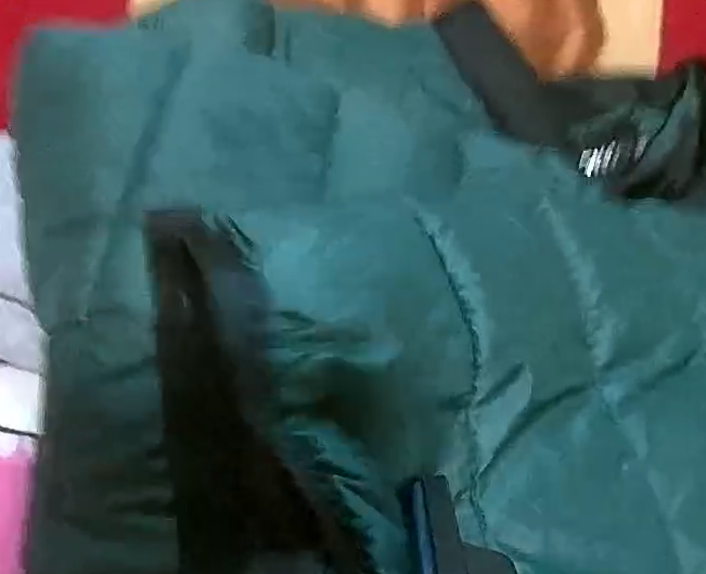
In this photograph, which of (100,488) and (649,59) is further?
(649,59)

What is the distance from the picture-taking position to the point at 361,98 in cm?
22.5

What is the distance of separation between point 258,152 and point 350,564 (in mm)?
129

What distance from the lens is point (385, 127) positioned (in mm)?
217

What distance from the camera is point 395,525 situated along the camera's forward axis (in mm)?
104

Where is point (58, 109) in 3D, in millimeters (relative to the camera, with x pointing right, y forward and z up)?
(-86, 177, 53)

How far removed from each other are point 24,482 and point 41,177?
0.295 feet

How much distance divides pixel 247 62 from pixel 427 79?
9.1 centimetres

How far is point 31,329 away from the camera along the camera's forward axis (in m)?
0.208

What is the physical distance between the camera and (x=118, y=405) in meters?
0.151

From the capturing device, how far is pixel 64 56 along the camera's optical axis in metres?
0.182

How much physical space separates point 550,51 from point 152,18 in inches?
7.61

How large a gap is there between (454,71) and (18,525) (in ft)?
0.785

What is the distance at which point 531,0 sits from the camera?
30.4 centimetres

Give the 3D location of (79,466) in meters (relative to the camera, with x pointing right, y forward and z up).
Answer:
(-0.065, 0.146, -0.041)

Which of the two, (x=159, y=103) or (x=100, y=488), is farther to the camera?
(x=159, y=103)

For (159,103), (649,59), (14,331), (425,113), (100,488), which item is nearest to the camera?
(100,488)

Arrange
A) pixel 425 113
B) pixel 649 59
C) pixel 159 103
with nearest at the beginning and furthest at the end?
pixel 159 103 → pixel 425 113 → pixel 649 59

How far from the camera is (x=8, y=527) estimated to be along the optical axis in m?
0.164

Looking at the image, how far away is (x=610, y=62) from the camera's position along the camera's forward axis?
0.321 meters

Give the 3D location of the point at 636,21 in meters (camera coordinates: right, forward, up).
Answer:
(0.151, 0.320, 0.147)

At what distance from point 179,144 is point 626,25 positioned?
0.847 ft

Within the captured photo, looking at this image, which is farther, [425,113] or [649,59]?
[649,59]
